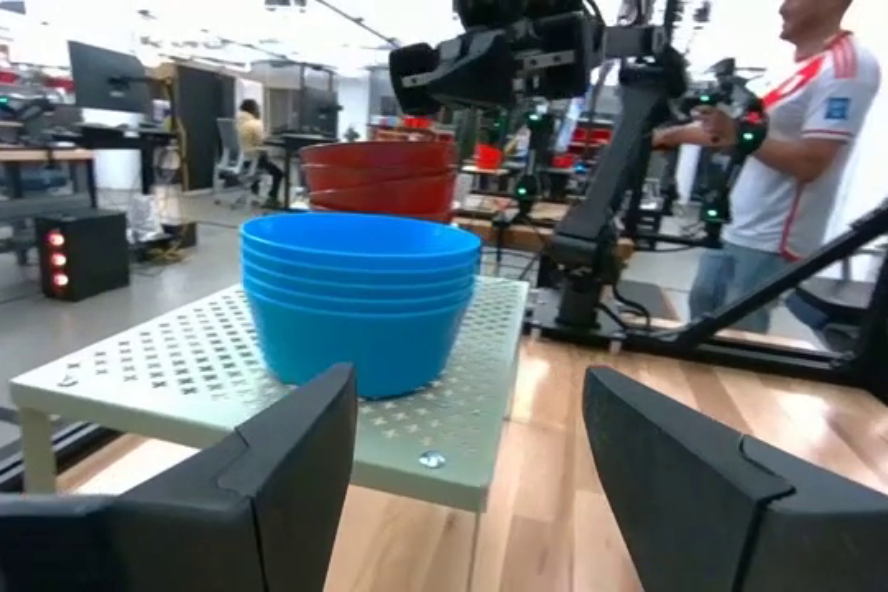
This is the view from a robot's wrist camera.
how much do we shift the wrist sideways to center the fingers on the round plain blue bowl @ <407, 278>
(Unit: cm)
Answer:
About 2.1 cm to the left, I think.
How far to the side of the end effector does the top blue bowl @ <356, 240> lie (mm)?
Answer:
Best guess: 56 mm to the left.
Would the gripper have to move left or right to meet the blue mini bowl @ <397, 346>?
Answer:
Confirmed: left.
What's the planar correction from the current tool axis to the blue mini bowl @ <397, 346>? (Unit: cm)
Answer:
The gripper should go 2.6 cm to the left and 4.7 cm down.
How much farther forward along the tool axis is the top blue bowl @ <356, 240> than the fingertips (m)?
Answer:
0.213 m along the approach axis.
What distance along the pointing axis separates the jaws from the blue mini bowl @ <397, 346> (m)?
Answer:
Around 0.125 m to go.
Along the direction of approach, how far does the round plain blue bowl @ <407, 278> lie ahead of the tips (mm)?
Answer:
Something like 120 mm.
